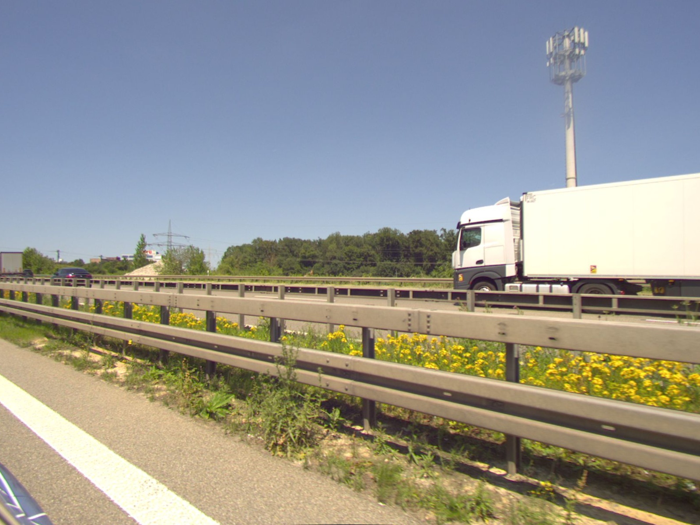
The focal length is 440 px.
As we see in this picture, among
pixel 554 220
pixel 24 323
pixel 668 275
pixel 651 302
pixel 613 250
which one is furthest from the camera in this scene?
pixel 554 220

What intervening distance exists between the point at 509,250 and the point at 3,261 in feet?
224

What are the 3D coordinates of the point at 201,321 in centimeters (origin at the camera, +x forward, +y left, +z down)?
(1053, 358, 139)

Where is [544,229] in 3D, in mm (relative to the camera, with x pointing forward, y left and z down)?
(14803, -6600, -1075)

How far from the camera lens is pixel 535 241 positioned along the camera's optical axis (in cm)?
1501

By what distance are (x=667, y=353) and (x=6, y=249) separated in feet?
244

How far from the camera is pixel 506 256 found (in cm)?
1573

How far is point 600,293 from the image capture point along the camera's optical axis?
5.01m

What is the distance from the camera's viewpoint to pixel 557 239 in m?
14.5

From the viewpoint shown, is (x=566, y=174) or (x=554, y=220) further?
(x=566, y=174)

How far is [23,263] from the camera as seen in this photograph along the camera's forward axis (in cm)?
6050

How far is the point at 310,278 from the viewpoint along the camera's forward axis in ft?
125

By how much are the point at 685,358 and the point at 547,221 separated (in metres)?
13.5

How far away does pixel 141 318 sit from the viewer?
10050mm

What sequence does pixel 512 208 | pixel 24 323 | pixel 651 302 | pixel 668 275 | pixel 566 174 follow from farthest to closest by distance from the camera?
pixel 566 174
pixel 512 208
pixel 668 275
pixel 24 323
pixel 651 302

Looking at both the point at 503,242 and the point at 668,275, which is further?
the point at 503,242

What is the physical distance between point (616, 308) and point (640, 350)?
2.75 meters

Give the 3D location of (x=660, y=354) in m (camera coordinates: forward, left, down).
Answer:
(2.41, -1.71, 0.49)

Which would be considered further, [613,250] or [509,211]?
[509,211]

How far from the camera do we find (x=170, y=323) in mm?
9900

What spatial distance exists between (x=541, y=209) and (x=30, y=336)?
15.0m

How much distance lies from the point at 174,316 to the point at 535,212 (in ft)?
39.0

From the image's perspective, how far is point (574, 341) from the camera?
268 centimetres
